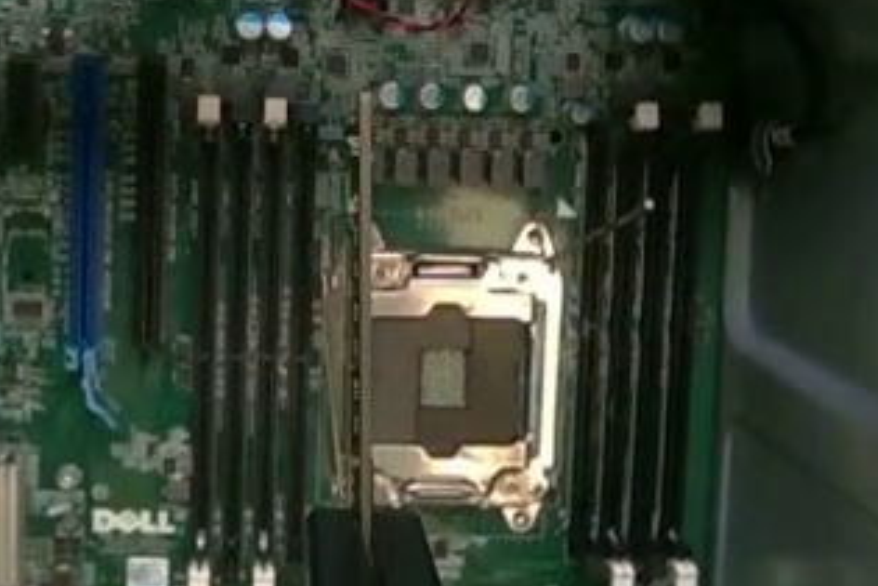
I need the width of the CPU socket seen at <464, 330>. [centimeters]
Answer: Approximately 6.3 centimeters
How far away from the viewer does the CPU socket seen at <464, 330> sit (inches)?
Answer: Approximately 14.1 inches
